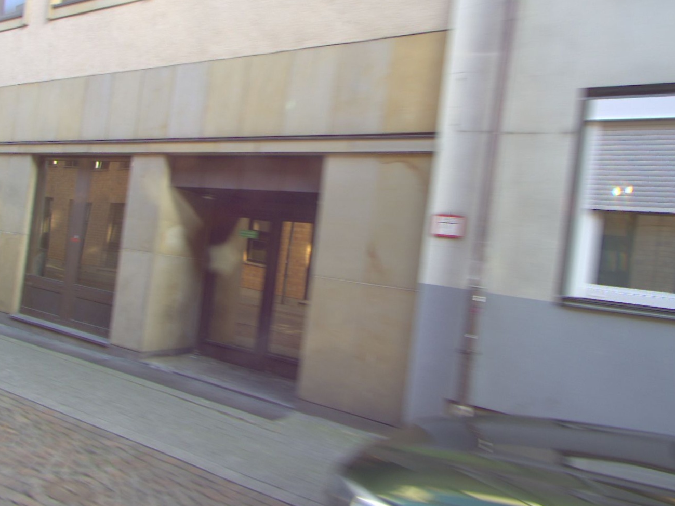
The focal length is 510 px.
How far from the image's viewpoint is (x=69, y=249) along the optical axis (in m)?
7.94

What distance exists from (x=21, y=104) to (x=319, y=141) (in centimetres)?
585

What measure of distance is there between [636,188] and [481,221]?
3.88ft

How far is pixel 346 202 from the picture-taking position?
17.8 feet

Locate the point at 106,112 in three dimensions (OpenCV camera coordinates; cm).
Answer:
(-335, -196, 718)

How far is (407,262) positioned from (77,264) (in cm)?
513

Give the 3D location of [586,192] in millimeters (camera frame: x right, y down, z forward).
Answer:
(2055, -480, 4525)

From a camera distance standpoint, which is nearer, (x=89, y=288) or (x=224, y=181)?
(x=224, y=181)

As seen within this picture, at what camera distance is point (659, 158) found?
4.30m

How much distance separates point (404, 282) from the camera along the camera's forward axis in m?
5.09

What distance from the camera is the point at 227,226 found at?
7.92 metres

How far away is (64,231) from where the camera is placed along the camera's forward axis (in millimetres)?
8042

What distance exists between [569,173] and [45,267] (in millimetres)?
7841

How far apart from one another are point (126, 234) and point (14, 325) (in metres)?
2.84

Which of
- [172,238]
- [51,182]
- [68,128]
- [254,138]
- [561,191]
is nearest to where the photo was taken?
[561,191]

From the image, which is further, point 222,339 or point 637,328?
point 222,339

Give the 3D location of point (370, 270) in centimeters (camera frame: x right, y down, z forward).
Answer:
(32, 17, 524)

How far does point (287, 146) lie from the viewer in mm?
5744

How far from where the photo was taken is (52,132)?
7.69 m

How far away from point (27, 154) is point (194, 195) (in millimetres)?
3222

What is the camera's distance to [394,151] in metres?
5.19

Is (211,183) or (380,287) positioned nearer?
(380,287)

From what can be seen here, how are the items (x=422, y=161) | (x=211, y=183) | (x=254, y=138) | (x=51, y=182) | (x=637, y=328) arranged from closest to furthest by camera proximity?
(x=637, y=328) → (x=422, y=161) → (x=254, y=138) → (x=211, y=183) → (x=51, y=182)
